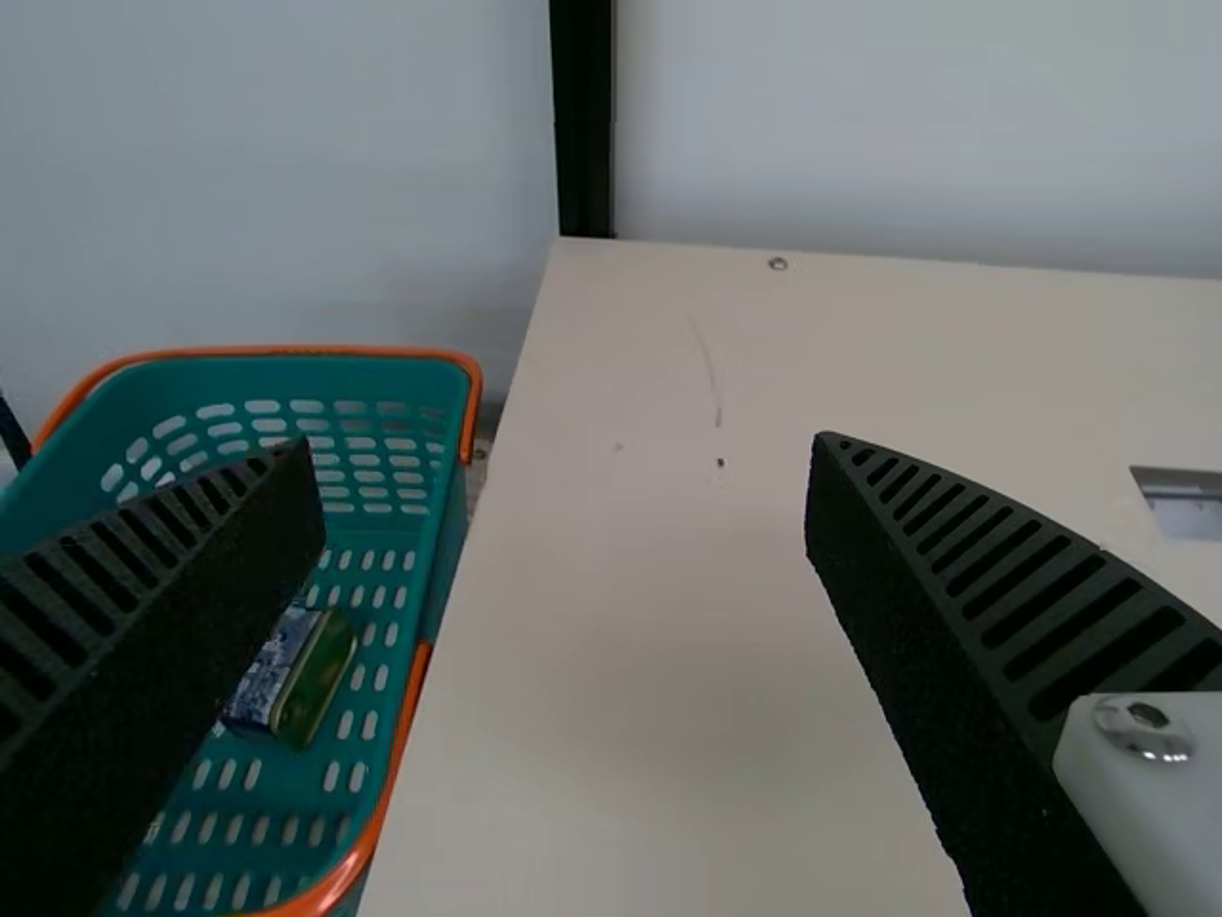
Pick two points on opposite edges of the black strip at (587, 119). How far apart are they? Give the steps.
Actual span ≈ 4.1 cm
Edge pixels: (556, 119), (613, 119)
Span in pixels = 613 − 556 = 57 px
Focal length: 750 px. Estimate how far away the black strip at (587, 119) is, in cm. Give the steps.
Distance from the camera = focal length × actual span ÷ span in pixels = 750 × 4.1 ÷ 57 = 53.9 cm
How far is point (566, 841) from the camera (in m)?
0.309
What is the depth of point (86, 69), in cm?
54.6
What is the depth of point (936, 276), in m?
0.578
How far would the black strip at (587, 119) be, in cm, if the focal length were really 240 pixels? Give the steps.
Distance from the camera = focal length × actual span ÷ span in pixels = 240 × 4.1 ÷ 57 = 17.3 cm
